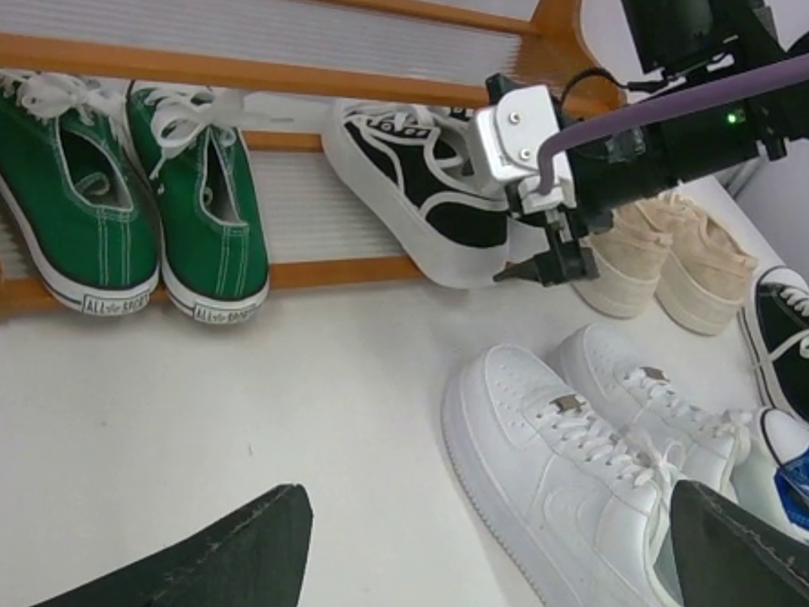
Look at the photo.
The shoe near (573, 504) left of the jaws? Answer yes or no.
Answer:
no
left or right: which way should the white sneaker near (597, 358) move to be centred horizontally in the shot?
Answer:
left
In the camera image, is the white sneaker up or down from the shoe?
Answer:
up
